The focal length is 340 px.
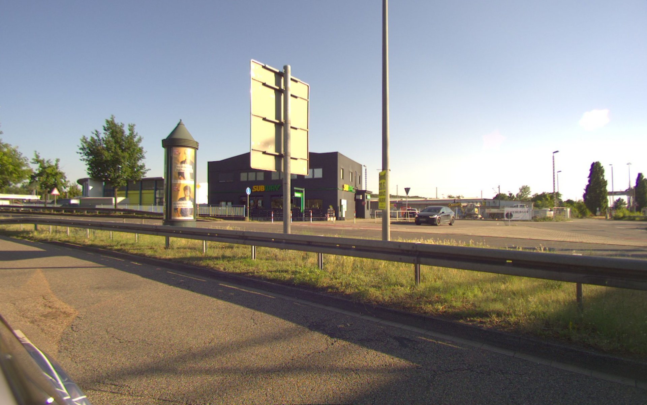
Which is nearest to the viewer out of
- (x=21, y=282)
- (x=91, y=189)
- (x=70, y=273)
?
(x=21, y=282)

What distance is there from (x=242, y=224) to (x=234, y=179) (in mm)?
16915

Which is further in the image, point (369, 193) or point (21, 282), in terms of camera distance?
point (369, 193)

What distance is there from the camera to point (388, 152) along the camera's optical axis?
8.13 metres

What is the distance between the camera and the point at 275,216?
119 feet

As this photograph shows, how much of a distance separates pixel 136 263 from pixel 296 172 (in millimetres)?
5161

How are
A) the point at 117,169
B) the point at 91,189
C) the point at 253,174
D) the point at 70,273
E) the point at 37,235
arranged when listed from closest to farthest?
the point at 70,273, the point at 37,235, the point at 117,169, the point at 253,174, the point at 91,189

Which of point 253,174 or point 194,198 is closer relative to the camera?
point 194,198

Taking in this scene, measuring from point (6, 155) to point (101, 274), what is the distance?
27.1 m

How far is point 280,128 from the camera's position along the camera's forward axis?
10436mm

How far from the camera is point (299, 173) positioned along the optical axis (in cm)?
1103

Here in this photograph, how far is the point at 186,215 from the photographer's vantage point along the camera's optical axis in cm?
1632

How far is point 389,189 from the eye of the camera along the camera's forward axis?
8.20 meters

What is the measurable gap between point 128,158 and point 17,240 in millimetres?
22856

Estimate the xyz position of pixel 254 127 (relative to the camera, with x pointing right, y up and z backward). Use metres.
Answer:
(-1.82, 2.04, -9.56)

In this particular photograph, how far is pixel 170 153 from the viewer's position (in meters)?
16.1

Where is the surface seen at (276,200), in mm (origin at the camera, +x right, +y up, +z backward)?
(-5673, 31, -45608)

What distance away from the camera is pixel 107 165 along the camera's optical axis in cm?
3496

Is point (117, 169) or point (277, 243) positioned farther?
point (117, 169)

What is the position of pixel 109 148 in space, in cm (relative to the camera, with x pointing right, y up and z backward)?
(-2090, 509, -3355)

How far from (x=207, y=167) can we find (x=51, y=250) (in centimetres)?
3319

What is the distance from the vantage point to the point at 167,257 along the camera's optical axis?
864cm

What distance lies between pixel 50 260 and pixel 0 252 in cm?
373
